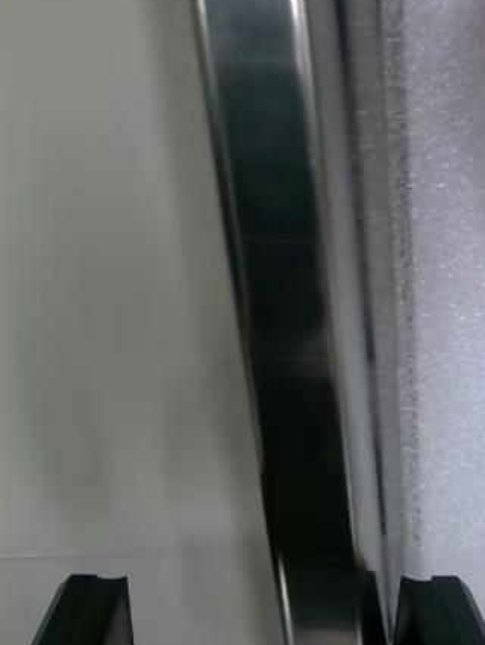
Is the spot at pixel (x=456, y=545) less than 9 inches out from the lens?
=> yes
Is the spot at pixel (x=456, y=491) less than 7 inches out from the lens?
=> yes
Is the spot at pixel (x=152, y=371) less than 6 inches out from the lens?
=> yes
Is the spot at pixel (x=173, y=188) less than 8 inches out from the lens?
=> yes
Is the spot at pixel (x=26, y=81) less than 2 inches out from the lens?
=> no
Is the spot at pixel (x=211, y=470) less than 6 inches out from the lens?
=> yes
